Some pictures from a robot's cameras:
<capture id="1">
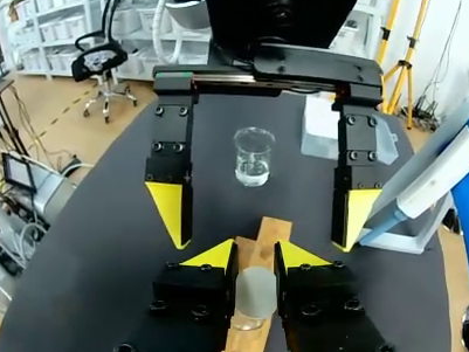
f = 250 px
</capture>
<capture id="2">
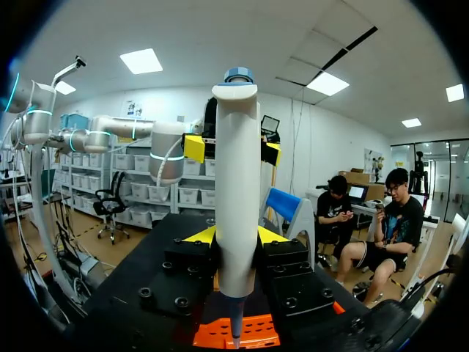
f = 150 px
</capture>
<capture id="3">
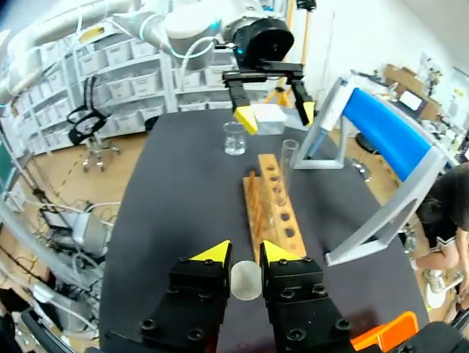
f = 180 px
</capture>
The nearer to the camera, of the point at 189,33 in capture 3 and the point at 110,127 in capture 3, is the point at 189,33 in capture 3.
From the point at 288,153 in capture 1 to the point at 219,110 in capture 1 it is 21.1 cm.
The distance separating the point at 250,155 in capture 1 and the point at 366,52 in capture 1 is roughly 189.6 cm.
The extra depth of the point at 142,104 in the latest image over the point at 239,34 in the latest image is 173.8 cm.
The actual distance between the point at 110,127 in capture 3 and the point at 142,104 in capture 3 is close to 50.0 cm.
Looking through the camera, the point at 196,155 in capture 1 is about 48.2 cm away.
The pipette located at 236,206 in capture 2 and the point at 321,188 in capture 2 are 277.6 cm apart.
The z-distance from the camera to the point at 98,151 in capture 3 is 171.4 cm.
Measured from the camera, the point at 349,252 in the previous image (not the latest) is 86.7 cm away.
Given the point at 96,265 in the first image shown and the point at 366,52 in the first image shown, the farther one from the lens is the point at 366,52 in the first image shown.
